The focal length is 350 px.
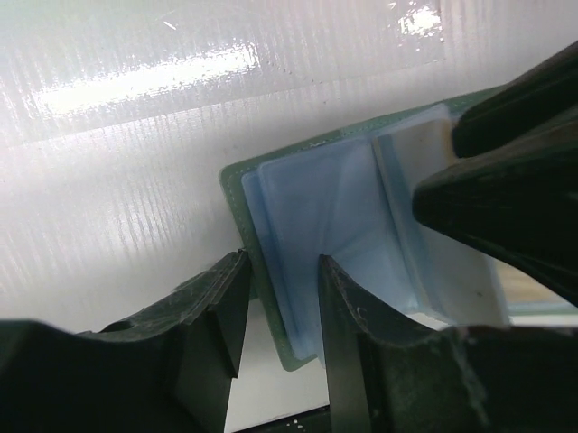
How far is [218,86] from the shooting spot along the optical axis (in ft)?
0.478

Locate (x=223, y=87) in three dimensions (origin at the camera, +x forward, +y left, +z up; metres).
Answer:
(0.146, 0.029, 0.055)

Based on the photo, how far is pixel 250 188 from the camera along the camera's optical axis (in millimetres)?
153

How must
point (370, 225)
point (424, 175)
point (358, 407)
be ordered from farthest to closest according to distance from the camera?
point (370, 225) > point (424, 175) > point (358, 407)

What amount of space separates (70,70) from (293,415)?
200mm

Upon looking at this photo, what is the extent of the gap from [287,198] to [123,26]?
0.093m

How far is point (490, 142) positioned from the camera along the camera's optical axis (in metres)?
0.107

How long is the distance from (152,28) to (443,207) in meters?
0.126

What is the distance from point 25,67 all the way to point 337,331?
15.0 centimetres

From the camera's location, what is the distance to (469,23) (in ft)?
0.509

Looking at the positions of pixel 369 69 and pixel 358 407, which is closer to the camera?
pixel 358 407

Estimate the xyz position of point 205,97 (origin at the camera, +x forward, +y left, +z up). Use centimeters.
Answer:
(14.6, 3.6, 5.1)

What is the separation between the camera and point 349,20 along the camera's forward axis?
0.147 meters

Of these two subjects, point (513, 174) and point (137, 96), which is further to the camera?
point (137, 96)

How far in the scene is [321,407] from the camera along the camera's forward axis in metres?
0.200

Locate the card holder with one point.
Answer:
(316, 216)

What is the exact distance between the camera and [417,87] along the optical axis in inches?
6.26

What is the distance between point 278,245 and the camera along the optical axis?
160 millimetres
